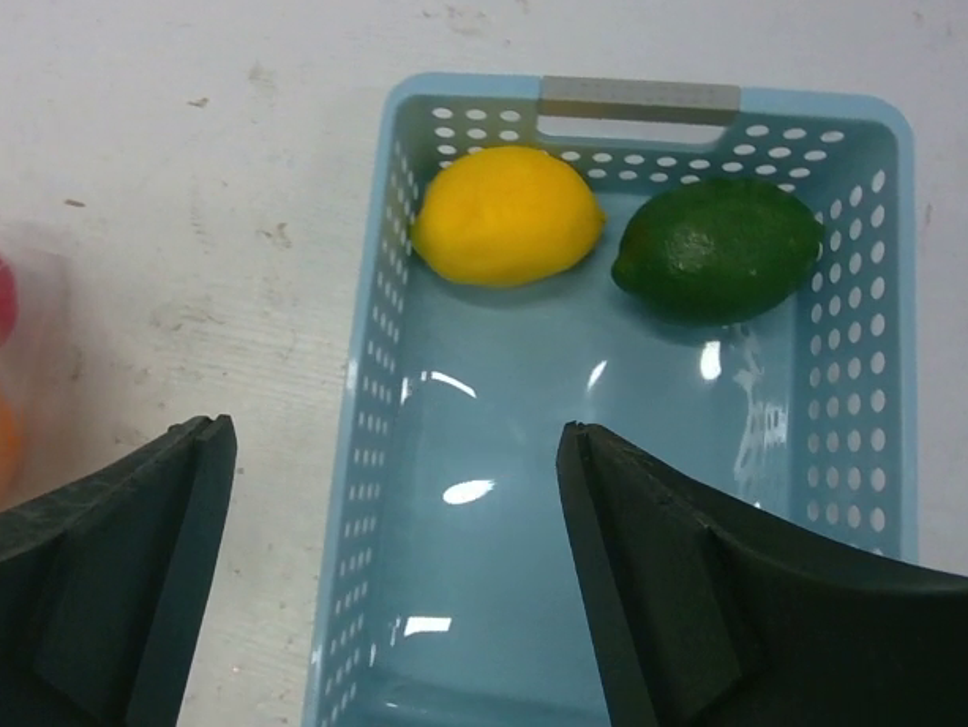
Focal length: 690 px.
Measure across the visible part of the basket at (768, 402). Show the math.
Real size ≈ 20.9 cm
Opposite edges: (344, 398), (912, 421)
Size in the image = √((912 - 344)² + (421 - 398)²) = 568 px
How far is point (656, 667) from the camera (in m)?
0.094
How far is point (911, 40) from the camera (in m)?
0.354
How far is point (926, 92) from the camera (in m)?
0.348
